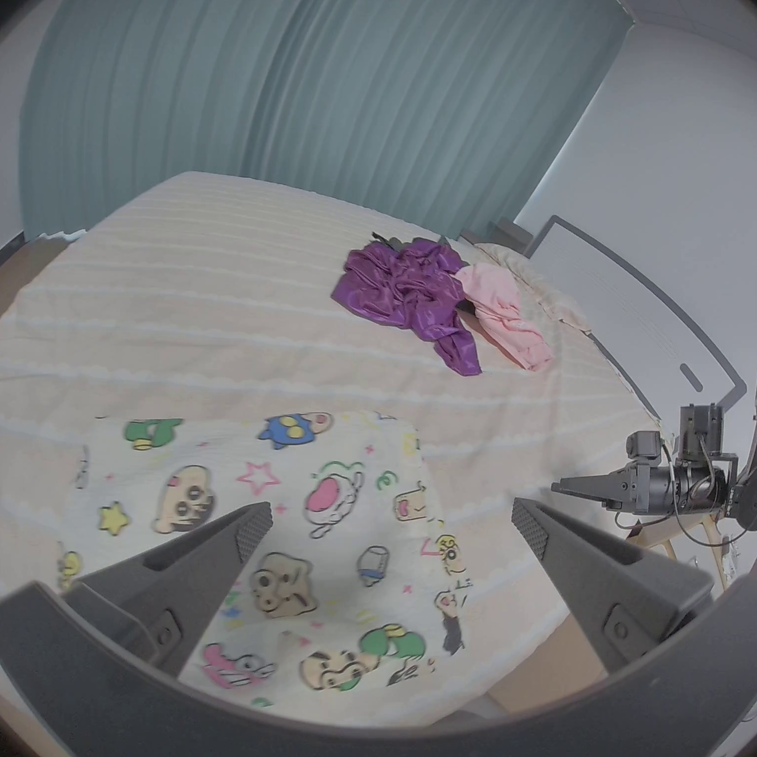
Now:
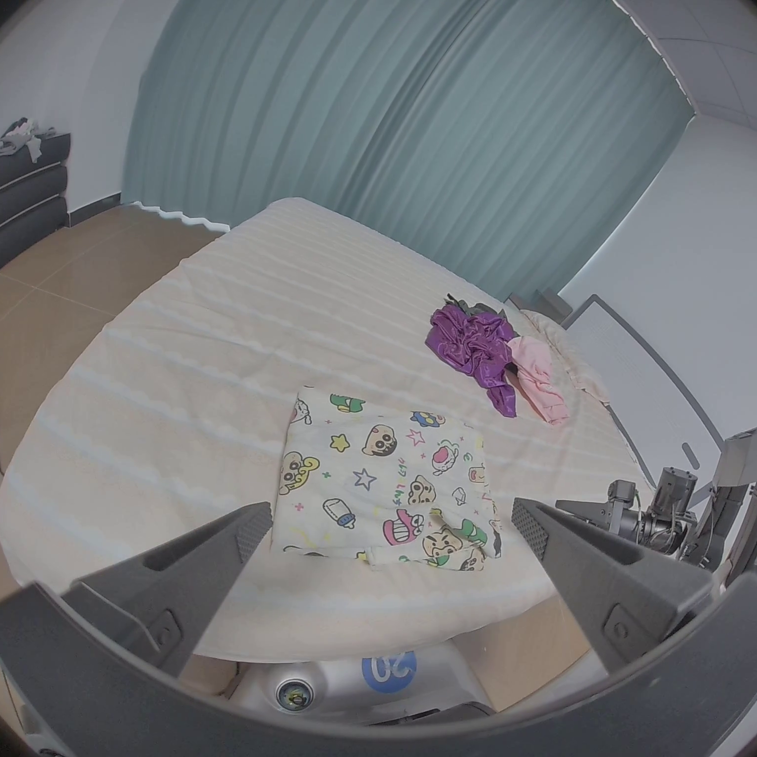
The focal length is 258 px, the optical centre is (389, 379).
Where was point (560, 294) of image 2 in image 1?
[516, 221]
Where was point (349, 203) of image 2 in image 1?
[254, 165]
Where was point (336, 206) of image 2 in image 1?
[239, 172]
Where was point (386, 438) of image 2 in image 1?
[193, 494]
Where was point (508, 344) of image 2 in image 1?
[456, 277]
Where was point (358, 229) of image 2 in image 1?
[260, 187]
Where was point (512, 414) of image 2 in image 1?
[475, 370]
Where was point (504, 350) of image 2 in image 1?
[452, 284]
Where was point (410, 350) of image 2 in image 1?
[305, 311]
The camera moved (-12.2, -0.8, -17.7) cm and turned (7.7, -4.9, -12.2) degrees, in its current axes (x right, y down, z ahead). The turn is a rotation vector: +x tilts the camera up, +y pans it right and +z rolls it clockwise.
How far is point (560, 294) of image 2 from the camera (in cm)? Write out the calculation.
Match in image 1: (516, 221)
Lens distortion: too large to triangulate
Estimated depth ≈ 183.0 cm
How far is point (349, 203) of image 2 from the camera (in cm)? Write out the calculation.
Match in image 1: (254, 165)
Lens distortion: too large to triangulate
Estimated depth ≈ 131.2 cm
